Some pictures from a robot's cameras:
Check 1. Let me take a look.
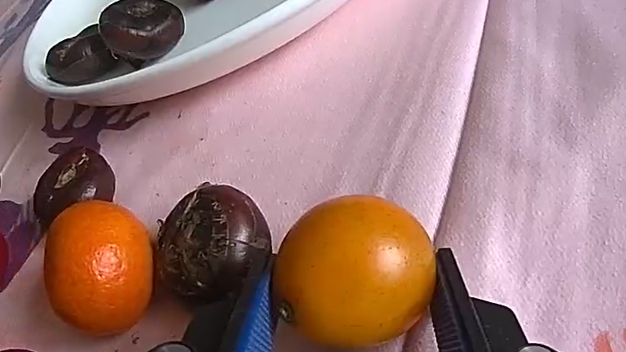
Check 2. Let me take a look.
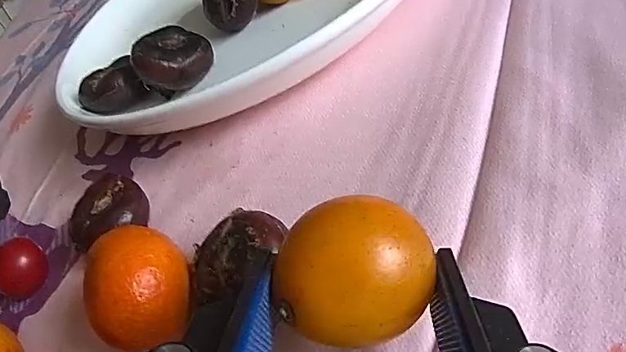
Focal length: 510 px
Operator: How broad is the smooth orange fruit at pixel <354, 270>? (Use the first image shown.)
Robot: roughly 1.4 inches
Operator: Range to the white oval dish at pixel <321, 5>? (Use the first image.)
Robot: Estimated at 7.9 inches.
